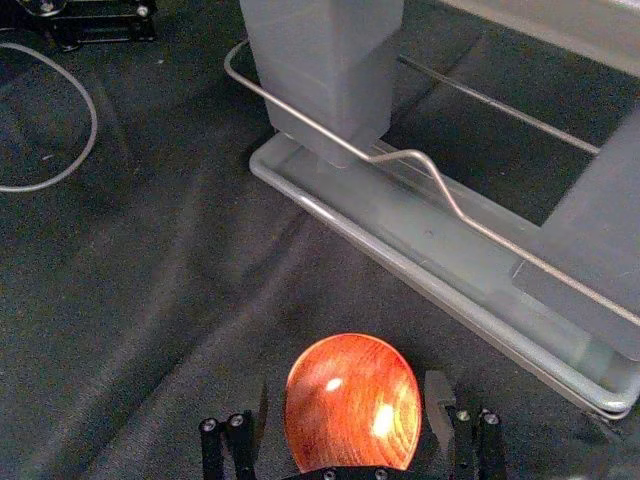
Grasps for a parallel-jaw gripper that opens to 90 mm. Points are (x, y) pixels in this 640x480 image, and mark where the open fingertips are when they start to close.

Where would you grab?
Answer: [[478, 136], [522, 126]]

